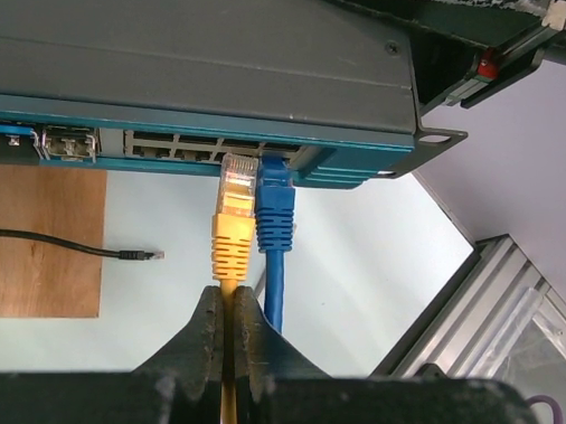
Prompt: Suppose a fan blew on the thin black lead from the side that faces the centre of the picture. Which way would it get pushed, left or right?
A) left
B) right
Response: A)

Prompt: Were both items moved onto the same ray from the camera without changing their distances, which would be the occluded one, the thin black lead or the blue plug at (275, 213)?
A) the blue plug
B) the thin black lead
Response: B)

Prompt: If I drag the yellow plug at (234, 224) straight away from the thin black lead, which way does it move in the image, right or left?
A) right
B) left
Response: A)

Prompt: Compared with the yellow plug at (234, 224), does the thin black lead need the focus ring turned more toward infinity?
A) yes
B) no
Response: A)

